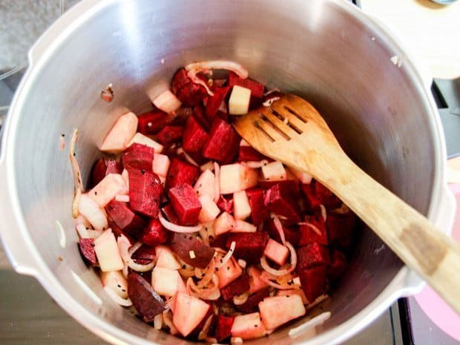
Prompt: Looking at this photo, what's the depth of the sliced onion near column 76, row 175? [centimetres]
Response: 44.5 centimeters

Prompt: What distance separates the diced potato near column 239, row 101 from the camera? [centimetres]
Response: 47.9 centimeters

Prompt: How far away does the chopped beetroot near column 144, row 297 sit from the point where this was shot? [centimetres]
Response: 42.4 centimeters

Prompt: What's the distance to the surface at column 351, row 225 from the camera position? [centimetres]
Response: 45.8 centimeters

Prompt: I need to know which is nearer the camera, the surface at column 44, row 64 or the surface at column 362, row 144.
Response: the surface at column 44, row 64

